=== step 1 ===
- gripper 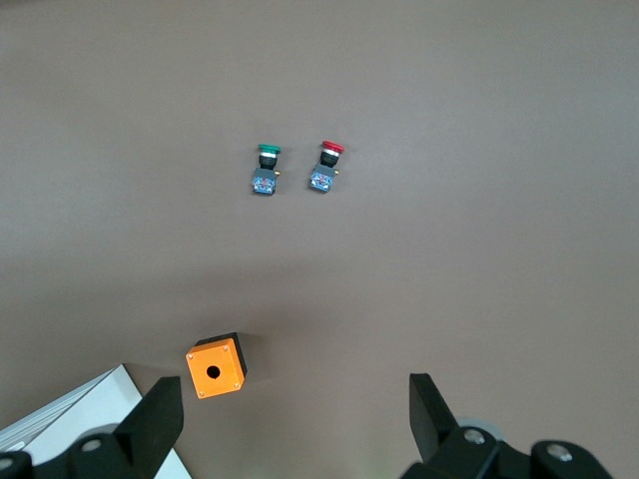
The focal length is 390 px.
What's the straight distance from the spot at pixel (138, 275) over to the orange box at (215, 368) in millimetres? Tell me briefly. Roughly 211 millimeters in a straight line.
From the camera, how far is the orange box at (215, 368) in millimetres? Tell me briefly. It's about 641 millimeters away.
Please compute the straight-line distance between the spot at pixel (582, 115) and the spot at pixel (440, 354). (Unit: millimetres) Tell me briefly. My estimate is 476 millimeters.
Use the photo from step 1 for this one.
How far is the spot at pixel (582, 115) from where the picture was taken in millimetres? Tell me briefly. Roughly 642 millimeters from the viewpoint.
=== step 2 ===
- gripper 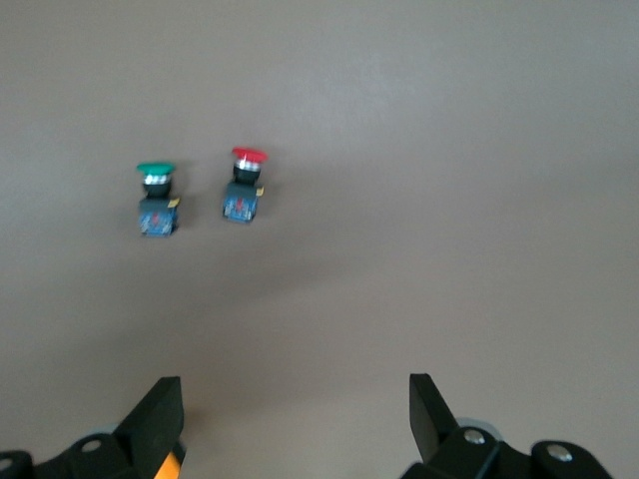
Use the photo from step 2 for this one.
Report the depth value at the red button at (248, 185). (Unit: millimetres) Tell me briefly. Close to 434 millimeters.
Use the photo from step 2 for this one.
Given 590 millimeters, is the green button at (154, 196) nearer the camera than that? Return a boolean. true
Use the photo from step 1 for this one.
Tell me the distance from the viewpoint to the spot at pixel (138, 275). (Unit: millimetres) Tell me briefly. 673 millimeters or so.
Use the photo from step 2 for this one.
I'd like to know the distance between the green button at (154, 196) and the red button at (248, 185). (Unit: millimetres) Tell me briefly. Looks like 105 millimeters.
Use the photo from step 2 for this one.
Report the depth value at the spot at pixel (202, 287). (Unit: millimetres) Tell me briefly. Somewhere near 480 millimeters.
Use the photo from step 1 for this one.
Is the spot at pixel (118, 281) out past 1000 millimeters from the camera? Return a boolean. false
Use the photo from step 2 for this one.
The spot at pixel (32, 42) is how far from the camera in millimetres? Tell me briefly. Approximately 401 millimeters.
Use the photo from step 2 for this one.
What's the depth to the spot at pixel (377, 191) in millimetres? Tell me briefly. The camera is 459 millimeters from the spot at pixel (377, 191).
